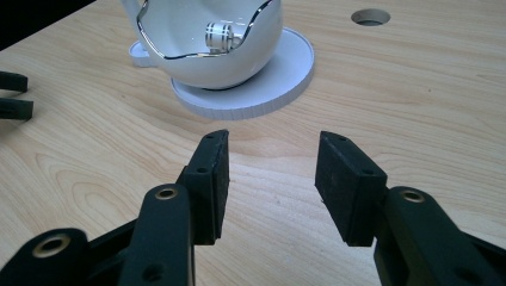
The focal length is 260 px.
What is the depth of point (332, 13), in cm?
37.1
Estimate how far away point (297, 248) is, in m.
0.175
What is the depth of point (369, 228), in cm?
7.8
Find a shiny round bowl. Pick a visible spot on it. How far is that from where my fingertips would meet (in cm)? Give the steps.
Where the fingertips would meet: pixel (273, 157), depth ~ 11.2 cm
Shiny round bowl: pixel (209, 38), depth ~ 19.8 cm
Forward = object depth - fingertip depth = 19.8 - 11.2 = 8.6 cm
Right of the fingertips ~ -4.2 cm
Down from the fingertips ~ -8.6 cm
Straight-line distance = sqrt(forward**2 + right**2 + down**2) = sqrt(8.6**2 + (-4.2)**2 + (-8.6)**2) = 12.9 cm
